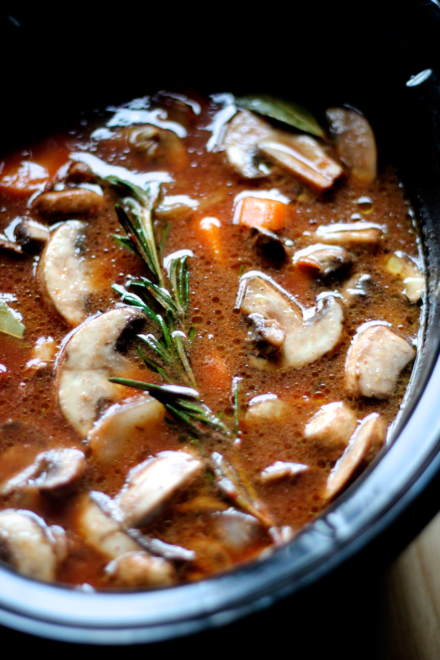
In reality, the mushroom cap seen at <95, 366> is 2.8 centimeters wide.
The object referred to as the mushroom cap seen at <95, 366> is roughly 4.6 centimeters long.
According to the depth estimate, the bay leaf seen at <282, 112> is 39.0 centimeters from the camera.
